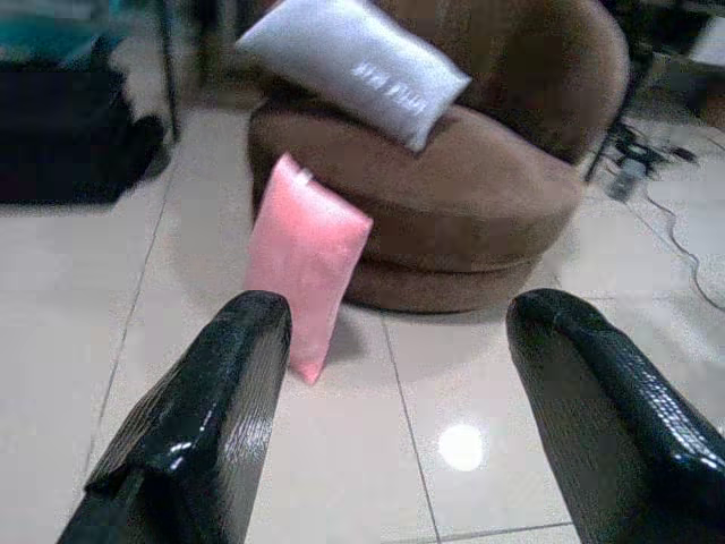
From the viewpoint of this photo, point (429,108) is 0.88 meters away.
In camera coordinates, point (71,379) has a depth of 0.85 meters.
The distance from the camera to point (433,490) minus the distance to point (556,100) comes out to -0.23 meters.
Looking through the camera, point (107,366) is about 0.88 meters away.
